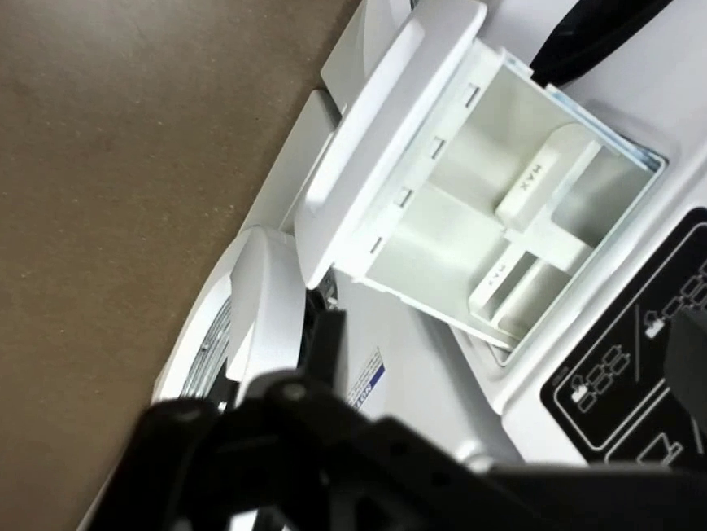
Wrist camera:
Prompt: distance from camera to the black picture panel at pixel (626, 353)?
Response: I'd estimate 25.2 centimeters.

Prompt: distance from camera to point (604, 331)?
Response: I'd estimate 26.6 centimeters.

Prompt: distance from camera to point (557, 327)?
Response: I'd estimate 28.9 centimeters.

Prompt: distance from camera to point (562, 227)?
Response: I'd estimate 29.7 centimeters.

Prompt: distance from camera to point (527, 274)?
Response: I'd estimate 30.2 centimeters.

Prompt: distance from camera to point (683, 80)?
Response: I'd estimate 28.8 centimeters.

